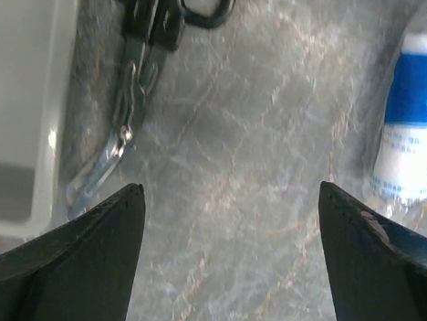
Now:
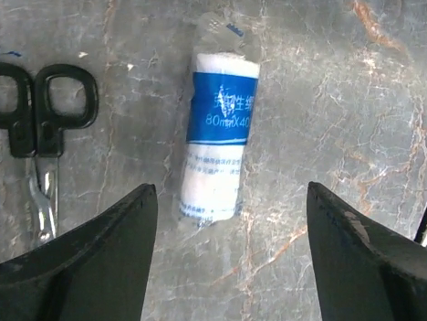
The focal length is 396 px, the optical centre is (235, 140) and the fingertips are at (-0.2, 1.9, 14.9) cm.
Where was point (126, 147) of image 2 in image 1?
[240, 65]
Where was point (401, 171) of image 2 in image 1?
out of view
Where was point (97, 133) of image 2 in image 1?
[216, 41]
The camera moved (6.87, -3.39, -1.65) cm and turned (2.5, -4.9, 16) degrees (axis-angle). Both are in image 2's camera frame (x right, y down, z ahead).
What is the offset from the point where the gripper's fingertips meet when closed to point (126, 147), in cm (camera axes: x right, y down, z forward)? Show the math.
In image 1: (240, 65)
Lens distortion: small
Without the rotation = (240, 65) rotated by (-2.5, 4.9, -16) degrees = (255, 79)
Disparity in x = 255 − 126 = 129 px
Pixels from centre = 255 − 235 = 20 px
Depth = (focal length × move right − pixels from centre × move ahead) / disparity = (396 × 6.87 − 20 × (-1.65)) / 129 = (2720.52 − (-33)) / 129 = 2753.52 / 129 = 21.3 cm
Right of the camera = (x − centre x) × depth / focal length = (126 − 235) × 21.3 / 396 = -5.9 cm
Down from the camera = (y − centre y) × depth / focal length = (147 − 140) × 21.3 / 396 = 0.4 cm
Offset = (right, down, depth) − fingertips = (-5.9, 0.4, 21.3) − (-0.2, 1.9, 14.9) = (-5.7, -1.5, 6.4) cm
Between the fingers? no
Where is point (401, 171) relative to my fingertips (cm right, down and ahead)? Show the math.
In image 1: out of view, so can't triangulate
Depth by eye ≈ 23.8 cm
Right of the camera = (x − centre x) × depth / focal length = (401 − 235) × 23.8 / 396 = 10.0 cm
Down from the camera = (y − centre y) × depth / focal length = (171 − 140) × 23.8 / 396 = 1.9 cm
Offset = (right, down, depth) − fingertips = (10.0, 1.9, 23.8) − (-0.2, 1.9, 14.9) = (10.2, 0.0, 8.9) cm
Between the fingers? no
